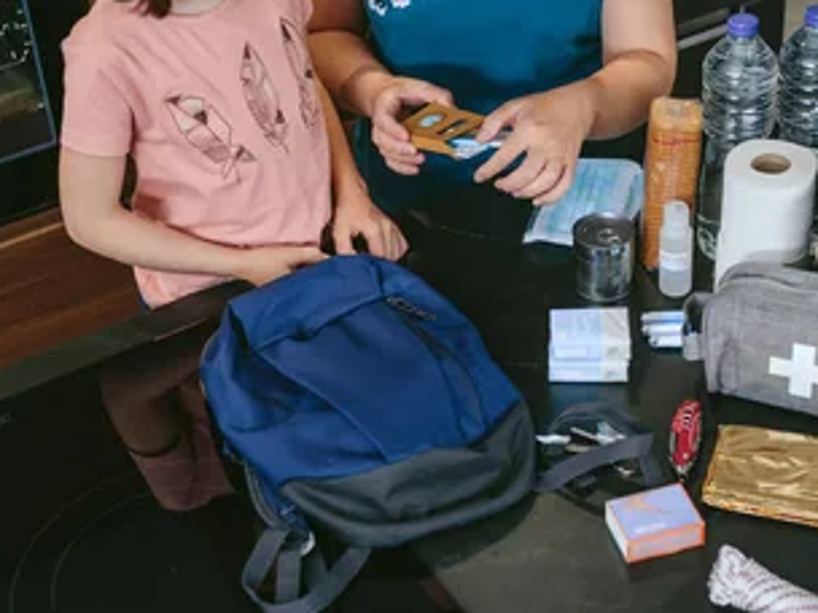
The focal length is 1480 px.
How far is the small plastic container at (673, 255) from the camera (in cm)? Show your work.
Edge pixels: (677, 200), (674, 298)
Real size ≈ 9.3 cm
Apparent size = sqrt((677 - 674)^2 + (298 - 200)^2) = 98 px
Depth = focal length * real size / apparent size = 1480 * 9.3 / 98 = 140.4 cm
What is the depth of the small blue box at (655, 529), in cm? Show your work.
Edge pixels: (610, 536), (699, 513)
Real size ≈ 7.1 cm
Apparent size = sqrt((699 - 610)^2 + (536 - 513)^2) = 92 px
Depth = focal length * real size / apparent size = 1480 * 7.1 / 92 = 114.2 cm
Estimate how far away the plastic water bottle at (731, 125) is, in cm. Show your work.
Edge pixels: (722, 36), (714, 262)
Real size ≈ 24.1 cm
Apparent size = sqrt((722 - 714)^2 + (262 - 36)^2) = 226 px
Depth = focal length * real size / apparent size = 1480 * 24.1 / 226 = 157.8 cm
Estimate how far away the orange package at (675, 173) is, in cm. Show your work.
Edge pixels: (667, 96), (653, 271)
Real size ≈ 16.8 cm
Apparent size = sqrt((667 - 653)^2 + (271 - 96)^2) = 176 px
Depth = focal length * real size / apparent size = 1480 * 16.8 / 176 = 141.3 cm
